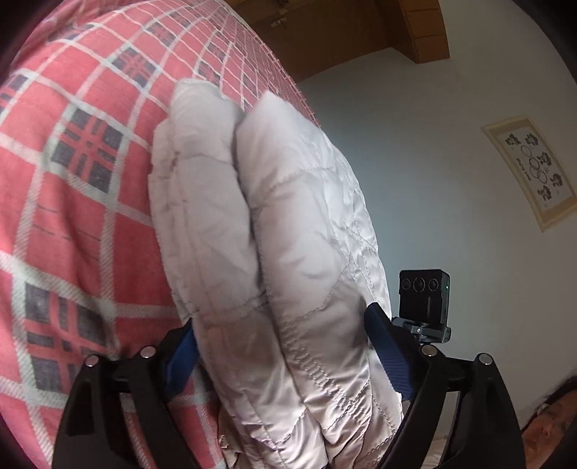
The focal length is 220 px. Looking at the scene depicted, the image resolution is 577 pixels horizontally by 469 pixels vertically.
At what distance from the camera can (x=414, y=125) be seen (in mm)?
1329

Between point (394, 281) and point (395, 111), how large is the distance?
4.535 ft

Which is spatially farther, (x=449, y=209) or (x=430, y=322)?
(x=449, y=209)

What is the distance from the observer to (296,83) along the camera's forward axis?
2.234 metres

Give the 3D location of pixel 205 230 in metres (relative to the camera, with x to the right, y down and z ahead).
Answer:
(-0.036, -0.007, 0.091)

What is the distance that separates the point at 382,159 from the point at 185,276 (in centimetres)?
163.0

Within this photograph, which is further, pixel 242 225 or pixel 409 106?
pixel 409 106

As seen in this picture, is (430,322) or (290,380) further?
(430,322)

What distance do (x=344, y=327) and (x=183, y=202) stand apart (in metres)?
0.094

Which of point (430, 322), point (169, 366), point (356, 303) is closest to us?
point (169, 366)

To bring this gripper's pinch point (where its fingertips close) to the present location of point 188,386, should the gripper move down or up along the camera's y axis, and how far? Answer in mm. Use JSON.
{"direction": "down", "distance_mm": 38}

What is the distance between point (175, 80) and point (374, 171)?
150.0cm

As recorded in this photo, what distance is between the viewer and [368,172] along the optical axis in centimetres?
144.0

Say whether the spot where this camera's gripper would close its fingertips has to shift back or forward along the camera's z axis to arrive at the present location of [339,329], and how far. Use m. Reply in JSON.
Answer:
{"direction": "back", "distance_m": 0.036}

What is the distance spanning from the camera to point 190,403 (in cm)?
8.6

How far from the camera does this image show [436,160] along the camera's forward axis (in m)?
1.190

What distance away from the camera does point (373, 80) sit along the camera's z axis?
1.656m

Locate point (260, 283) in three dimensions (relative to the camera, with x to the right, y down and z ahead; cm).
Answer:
(-1.2, 1.6, 9.6)

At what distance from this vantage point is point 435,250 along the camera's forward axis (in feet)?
3.576

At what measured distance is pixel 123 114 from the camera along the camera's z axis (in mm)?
94

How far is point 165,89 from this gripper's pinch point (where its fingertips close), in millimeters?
200

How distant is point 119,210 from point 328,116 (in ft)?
6.985

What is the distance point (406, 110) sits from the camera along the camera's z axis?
1394 mm

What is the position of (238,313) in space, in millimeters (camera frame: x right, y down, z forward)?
(-21, 28, 89)

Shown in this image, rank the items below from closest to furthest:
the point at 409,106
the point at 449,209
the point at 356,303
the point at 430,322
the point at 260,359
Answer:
the point at 260,359 → the point at 356,303 → the point at 430,322 → the point at 449,209 → the point at 409,106

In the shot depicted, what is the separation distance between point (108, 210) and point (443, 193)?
152.6cm

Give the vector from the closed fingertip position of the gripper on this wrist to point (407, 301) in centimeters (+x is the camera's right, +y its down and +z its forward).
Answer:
(19.9, 5.8, 19.3)
